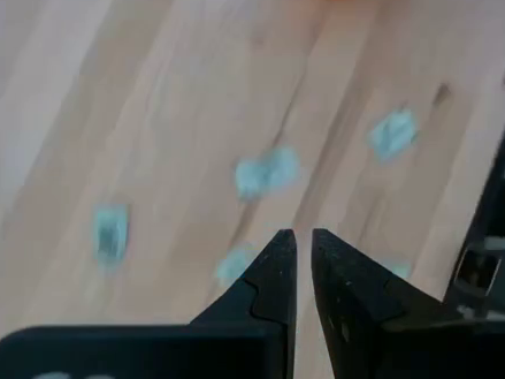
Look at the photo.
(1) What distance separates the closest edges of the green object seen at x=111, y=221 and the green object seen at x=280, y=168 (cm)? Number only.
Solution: 10.1
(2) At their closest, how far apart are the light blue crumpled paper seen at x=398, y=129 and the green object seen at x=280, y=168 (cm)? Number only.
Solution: 7.8
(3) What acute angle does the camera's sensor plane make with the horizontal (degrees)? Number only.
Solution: 9
